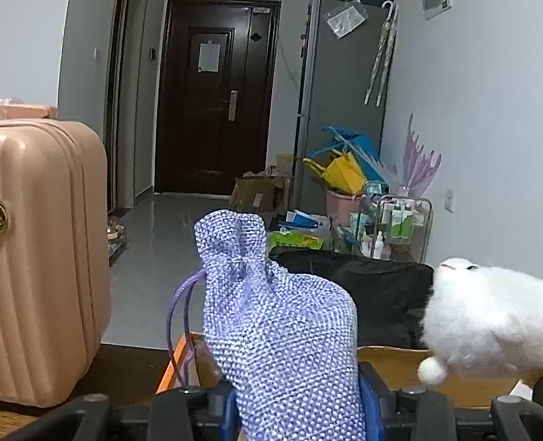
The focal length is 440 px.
Which of the spot at pixel x=343, y=91 and the spot at pixel x=426, y=14 is at the front, depth-wise?
The spot at pixel x=426, y=14
From where the camera is, is the spot at pixel x=107, y=383 the more distant one compared to the spot at pixel x=83, y=61?
No
Range to the spot at pixel x=267, y=107?
Approximately 4.48 metres
How far into the scene is the spot at pixel x=145, y=339, counting from the camera?
Approximately 1.88 metres
Along the viewing direction, how far away is the spot at pixel x=326, y=56?
Approximately 2.68 metres
